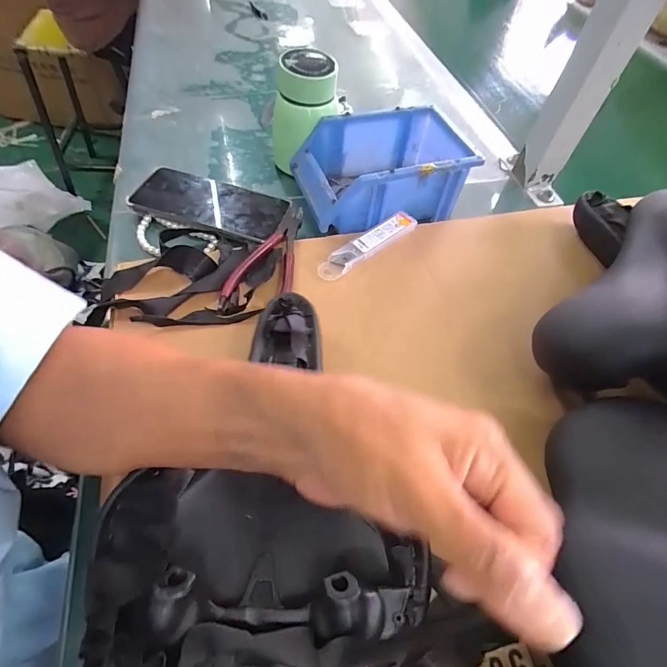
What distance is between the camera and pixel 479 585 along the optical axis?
0.12 metres

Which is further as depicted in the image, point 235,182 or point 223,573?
point 235,182

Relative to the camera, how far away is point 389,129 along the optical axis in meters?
0.46

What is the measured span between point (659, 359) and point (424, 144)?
378mm

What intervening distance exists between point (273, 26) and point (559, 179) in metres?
0.75

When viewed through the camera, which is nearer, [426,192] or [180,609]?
[180,609]

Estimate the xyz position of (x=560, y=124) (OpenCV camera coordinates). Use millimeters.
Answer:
(260, -239, 445)

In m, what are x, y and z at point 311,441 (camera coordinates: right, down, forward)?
(-0.008, 0.041, 0.147)

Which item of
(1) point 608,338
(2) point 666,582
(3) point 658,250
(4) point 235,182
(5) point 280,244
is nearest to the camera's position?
(2) point 666,582

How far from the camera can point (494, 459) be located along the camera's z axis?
144mm

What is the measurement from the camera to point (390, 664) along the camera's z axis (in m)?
0.19

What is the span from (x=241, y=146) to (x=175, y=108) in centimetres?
13.6

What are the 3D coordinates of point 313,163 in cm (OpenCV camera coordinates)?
(-2.2, -18.8, 43.0)

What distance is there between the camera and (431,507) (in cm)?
12.3

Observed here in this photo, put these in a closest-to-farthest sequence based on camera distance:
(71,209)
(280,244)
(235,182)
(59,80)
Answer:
(280,244) → (235,182) → (71,209) → (59,80)

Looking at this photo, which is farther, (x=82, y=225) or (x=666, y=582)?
(x=82, y=225)

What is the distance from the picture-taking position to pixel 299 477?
159mm

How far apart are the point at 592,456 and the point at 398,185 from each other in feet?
0.96

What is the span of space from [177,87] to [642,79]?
87.6 centimetres

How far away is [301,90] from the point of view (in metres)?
0.41

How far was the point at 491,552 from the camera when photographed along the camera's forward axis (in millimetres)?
120

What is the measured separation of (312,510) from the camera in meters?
0.23

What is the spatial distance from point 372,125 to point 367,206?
119mm
